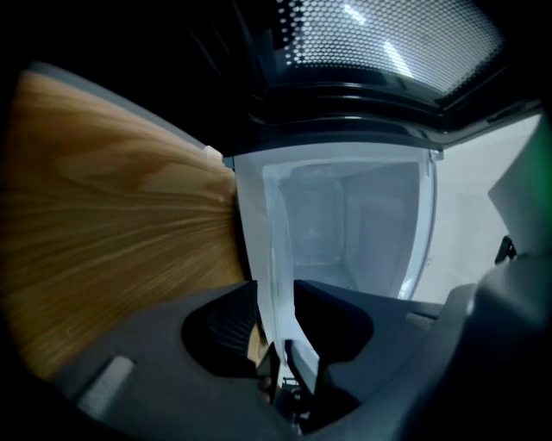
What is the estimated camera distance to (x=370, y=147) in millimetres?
94

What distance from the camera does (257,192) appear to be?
0.114 metres

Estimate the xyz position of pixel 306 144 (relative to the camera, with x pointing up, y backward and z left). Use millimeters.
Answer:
(58, -91, -23)

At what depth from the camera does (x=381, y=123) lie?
59mm

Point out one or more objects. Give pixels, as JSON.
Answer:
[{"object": "glass turntable plate", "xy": [263, 246]}]

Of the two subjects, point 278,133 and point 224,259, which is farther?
point 224,259

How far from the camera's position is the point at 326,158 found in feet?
0.340

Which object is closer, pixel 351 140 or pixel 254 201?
pixel 351 140

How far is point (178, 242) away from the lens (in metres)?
0.076

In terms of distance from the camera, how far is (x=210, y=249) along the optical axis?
0.108m

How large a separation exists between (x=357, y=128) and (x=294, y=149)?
50 millimetres

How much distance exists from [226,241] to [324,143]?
0.133 metres

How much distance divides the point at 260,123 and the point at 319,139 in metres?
0.045

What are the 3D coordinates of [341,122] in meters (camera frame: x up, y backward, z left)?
(0.059, -0.064, -0.039)

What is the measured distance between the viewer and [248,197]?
11.6 centimetres

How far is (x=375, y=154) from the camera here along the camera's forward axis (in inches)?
3.77

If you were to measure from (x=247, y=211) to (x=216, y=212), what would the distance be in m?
0.031
